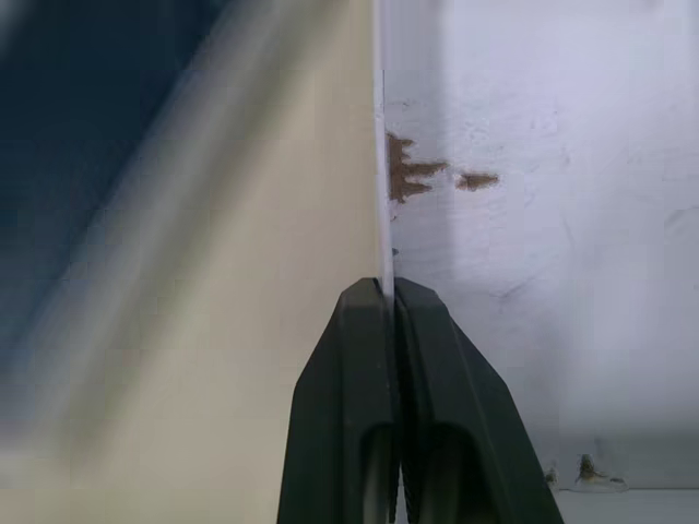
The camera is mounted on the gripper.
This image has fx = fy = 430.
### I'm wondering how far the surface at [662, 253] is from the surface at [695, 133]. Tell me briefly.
Straight line: 3 centimeters.

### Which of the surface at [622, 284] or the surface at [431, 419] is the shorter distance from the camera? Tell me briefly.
the surface at [431, 419]

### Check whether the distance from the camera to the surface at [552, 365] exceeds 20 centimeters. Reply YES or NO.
NO

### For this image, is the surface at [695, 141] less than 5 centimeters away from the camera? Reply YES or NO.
NO

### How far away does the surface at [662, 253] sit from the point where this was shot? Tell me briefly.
Roughly 11 centimeters.

